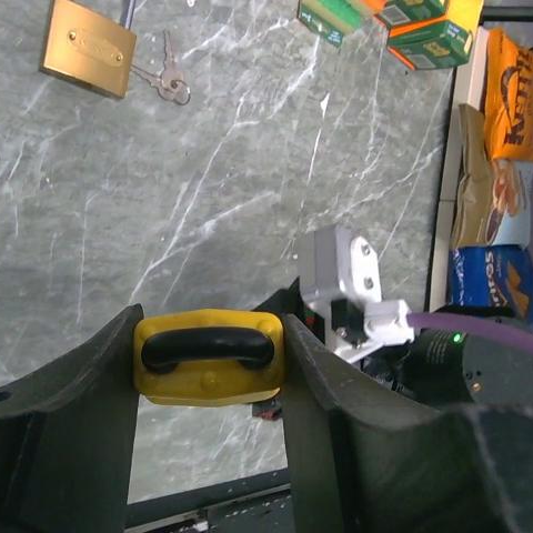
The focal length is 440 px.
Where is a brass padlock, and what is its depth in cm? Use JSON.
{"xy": [88, 47], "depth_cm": 28.2}
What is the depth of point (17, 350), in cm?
30.6
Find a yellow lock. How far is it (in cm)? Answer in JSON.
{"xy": [207, 358], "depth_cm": 12.0}
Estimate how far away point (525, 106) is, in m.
0.61
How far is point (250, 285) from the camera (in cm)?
43.5
